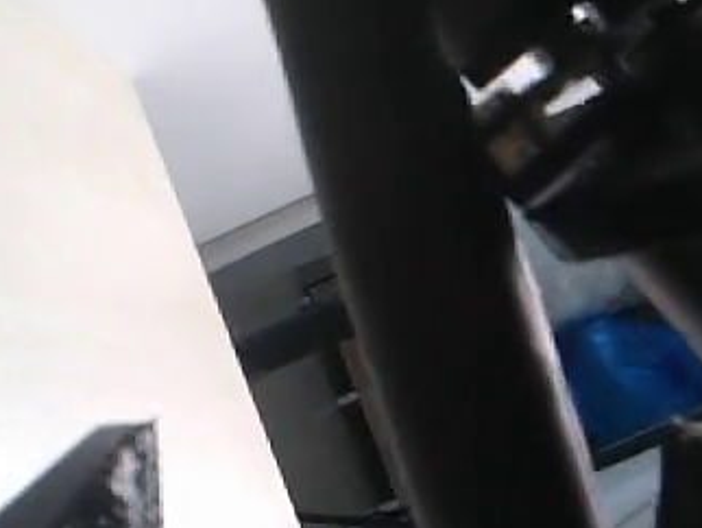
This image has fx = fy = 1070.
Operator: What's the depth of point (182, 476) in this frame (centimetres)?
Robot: 72.5
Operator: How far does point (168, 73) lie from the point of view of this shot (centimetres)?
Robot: 94.8
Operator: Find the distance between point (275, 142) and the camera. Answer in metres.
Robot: 1.168
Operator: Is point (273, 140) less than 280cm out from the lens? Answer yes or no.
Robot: yes
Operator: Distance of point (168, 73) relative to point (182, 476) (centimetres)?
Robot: 38.4
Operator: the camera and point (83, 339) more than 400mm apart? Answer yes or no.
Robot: yes
